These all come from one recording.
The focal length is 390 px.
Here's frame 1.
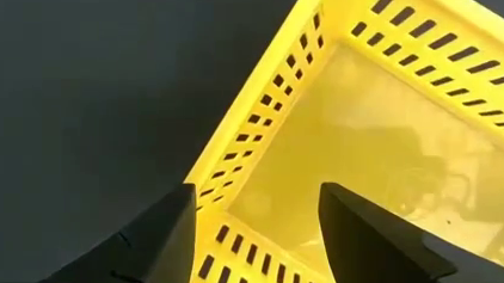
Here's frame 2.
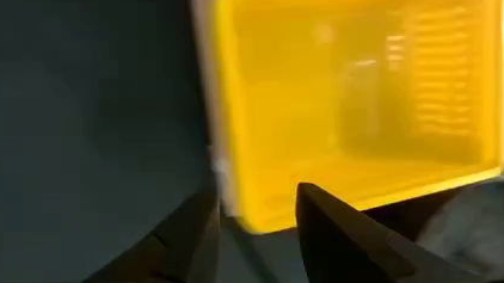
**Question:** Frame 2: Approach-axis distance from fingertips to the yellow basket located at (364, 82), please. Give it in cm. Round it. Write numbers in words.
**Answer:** twenty-one centimetres

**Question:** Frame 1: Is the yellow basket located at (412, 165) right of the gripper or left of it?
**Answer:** right

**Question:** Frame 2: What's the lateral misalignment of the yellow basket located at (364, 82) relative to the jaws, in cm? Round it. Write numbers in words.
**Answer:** right nine centimetres

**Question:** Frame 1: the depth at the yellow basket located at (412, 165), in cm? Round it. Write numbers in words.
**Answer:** seventeen centimetres

